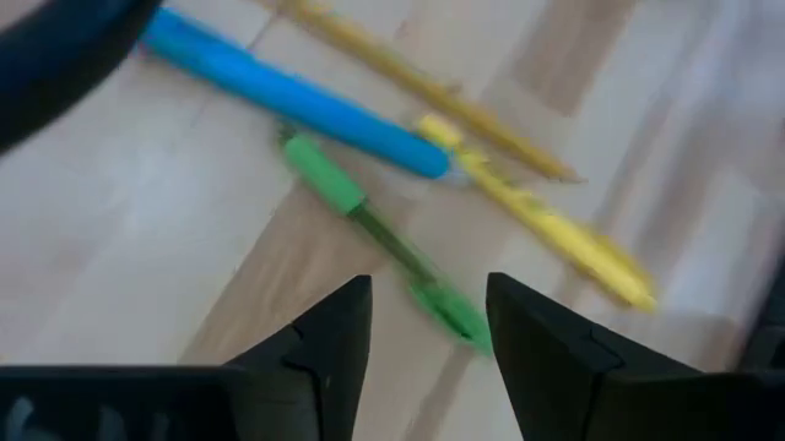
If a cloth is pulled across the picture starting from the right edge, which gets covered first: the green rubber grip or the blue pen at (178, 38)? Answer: the green rubber grip
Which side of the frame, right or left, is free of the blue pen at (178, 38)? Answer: right
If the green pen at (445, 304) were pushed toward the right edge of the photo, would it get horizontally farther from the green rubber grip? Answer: yes
